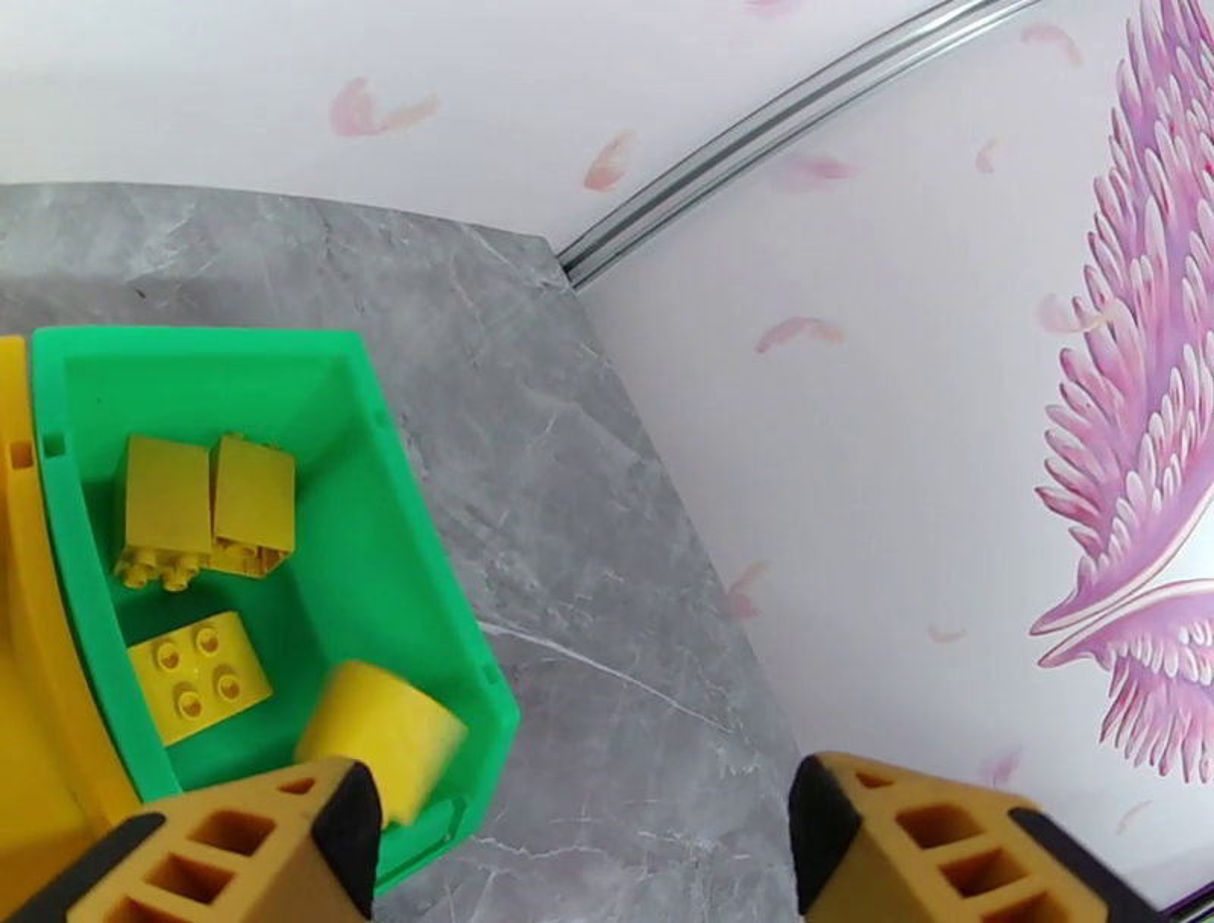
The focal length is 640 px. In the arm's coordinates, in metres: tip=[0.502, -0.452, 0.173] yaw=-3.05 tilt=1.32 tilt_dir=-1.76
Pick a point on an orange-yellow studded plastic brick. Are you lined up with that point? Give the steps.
Orange-yellow studded plastic brick: pixel (199, 674)
Going straight down, the gripper lands at: (252, 820)
Gap right in the picture ≈ -0.035 m
Gap up in the picture ≈ 0.038 m
Picture right, in the arm's axes = (cos(yaw), sin(yaw)) = (cos(-3.05), sin(-3.05)) = (-0.996, -0.091)
Picture up, in the arm's axes = (-sin(yaw), cos(yaw)) = (0.091, -0.996)
Move = gap right · picture right + gap up · picture up = -0.035 · (-0.996, -0.091) + 0.038 · (0.091, -0.996) = (0.038, -0.035) m
New position = tip + move = (0.502, -0.452) + (0.038, -0.035) = (0.540, -0.487) m
Distance to move = √(0.038² + (-0.035)²) = 0.052 m
Lined up (within 0.02 m)? 0.052 ≥ 0.02, so no
